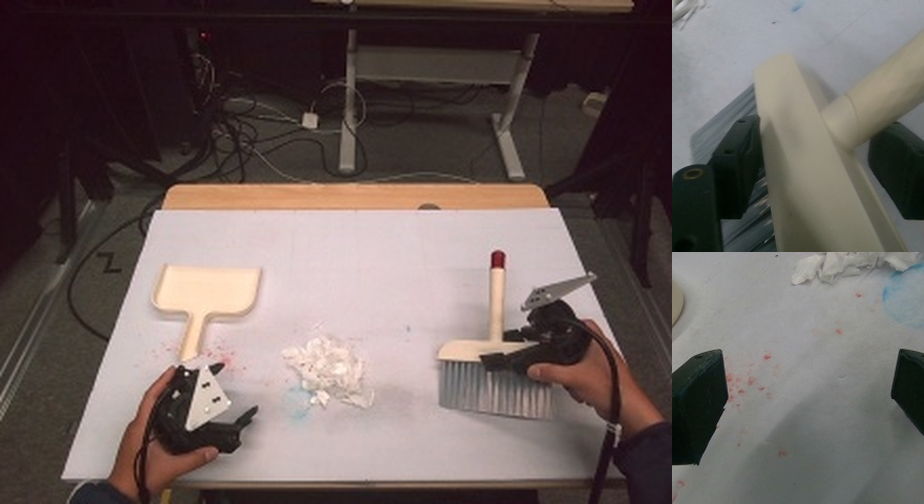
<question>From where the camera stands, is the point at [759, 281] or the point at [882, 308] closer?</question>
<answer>The point at [882, 308].</answer>
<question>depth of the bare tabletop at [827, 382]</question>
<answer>Approximately 12.1 cm.</answer>
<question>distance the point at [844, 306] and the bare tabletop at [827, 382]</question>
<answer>Approximately 5.3 cm.</answer>
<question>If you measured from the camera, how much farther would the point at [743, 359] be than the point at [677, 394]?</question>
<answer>Approximately 7.6 cm.</answer>
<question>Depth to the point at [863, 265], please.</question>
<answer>Approximately 15.2 cm.</answer>
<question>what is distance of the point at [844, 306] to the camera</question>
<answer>Approximately 14.1 cm.</answer>
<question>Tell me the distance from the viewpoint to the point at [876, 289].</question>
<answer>Approximately 14.0 cm.</answer>
